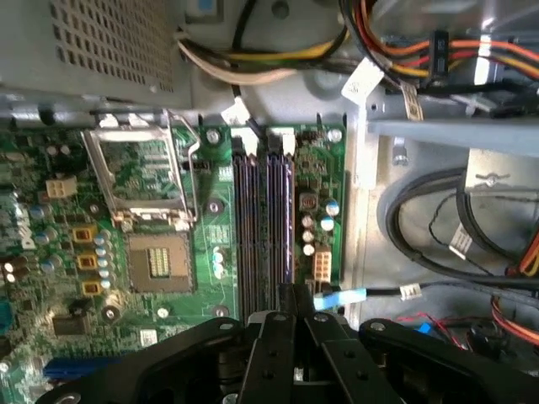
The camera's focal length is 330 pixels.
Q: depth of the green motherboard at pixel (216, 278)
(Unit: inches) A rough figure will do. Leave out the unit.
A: 9
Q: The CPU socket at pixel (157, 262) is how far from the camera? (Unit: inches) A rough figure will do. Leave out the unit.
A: 9
